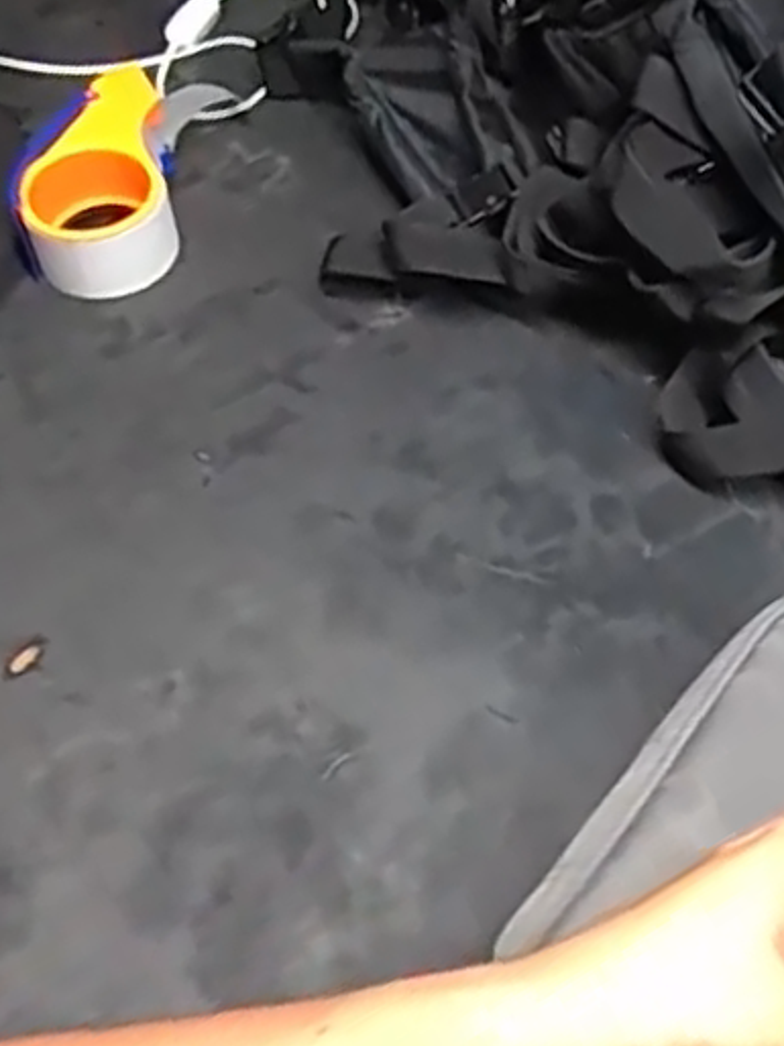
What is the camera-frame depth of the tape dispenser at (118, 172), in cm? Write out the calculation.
Edge pixels: (153, 76), (64, 295)
Physical size across the view ~ 14.7 cm
Apparent size = sqrt((153 - 64)**2 + (295 - 76)**2) = 236 px
Focal length ~ 1180 px
Distance = focal length * physical size / apparent size = 1180 * 14.7 / 236 = 73.5 cm
